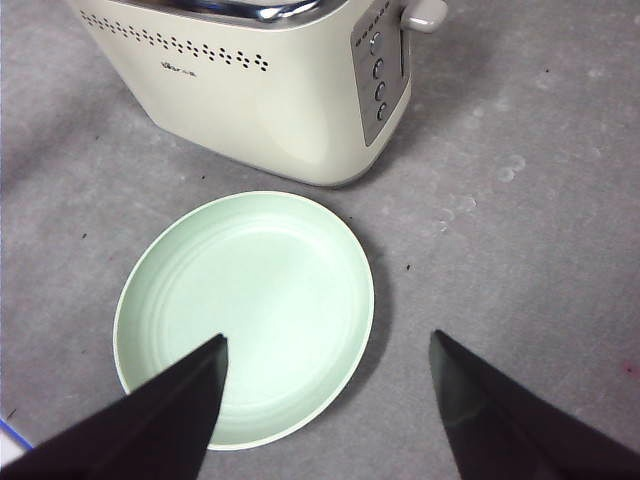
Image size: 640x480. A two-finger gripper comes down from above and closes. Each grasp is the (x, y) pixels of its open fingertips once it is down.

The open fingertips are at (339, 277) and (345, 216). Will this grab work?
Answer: No

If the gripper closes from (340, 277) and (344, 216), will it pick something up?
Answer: No

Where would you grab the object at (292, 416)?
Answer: [[309, 249], [336, 209]]

